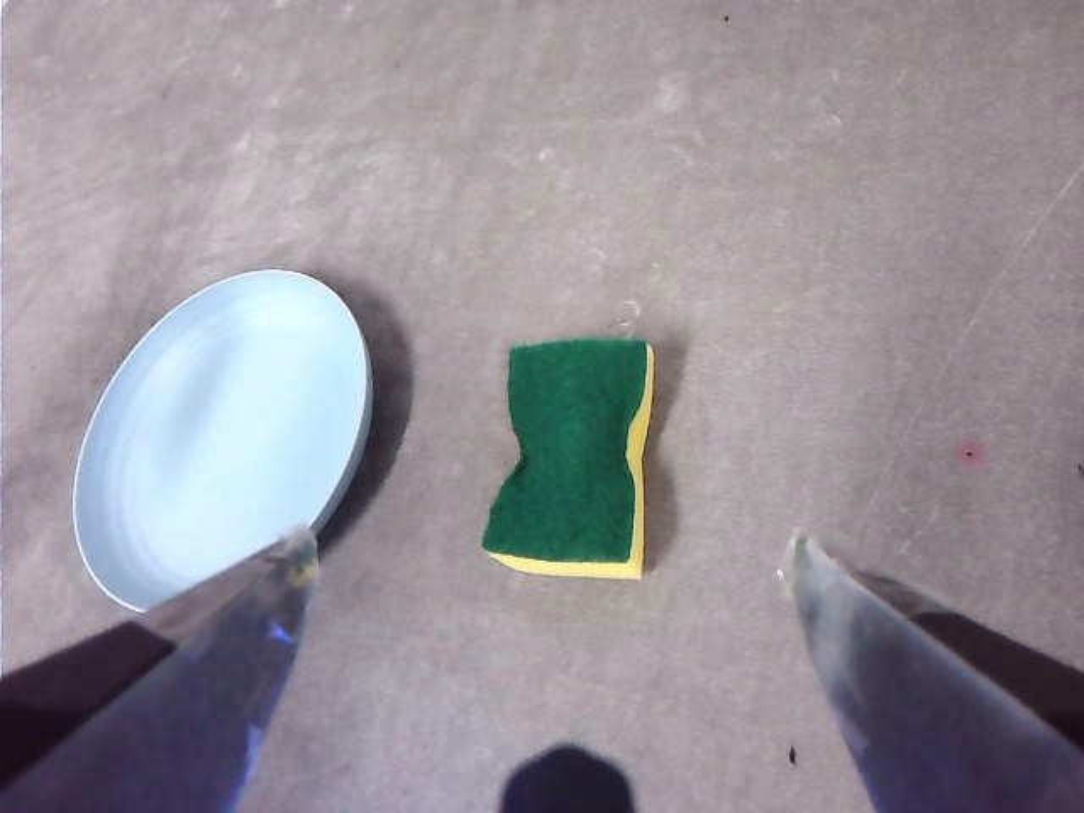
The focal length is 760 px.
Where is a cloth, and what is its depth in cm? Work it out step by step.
Location: (569, 458)
Endpoints: (562, 574), (576, 339)
Span in the image = √((576 − 562)² + (574 − 339)²) = 235 px
Real span ≈ 10.3 cm
Distance from the camera = focal length × real span / span in the image = 760 × 10.3 / 235 = 33.3 cm
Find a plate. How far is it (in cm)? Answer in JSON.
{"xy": [221, 432], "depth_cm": 44.0}
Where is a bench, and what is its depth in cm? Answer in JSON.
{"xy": [764, 204], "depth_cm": 36.8}
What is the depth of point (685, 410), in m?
0.345
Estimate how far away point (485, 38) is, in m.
0.491
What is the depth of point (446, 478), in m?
0.379
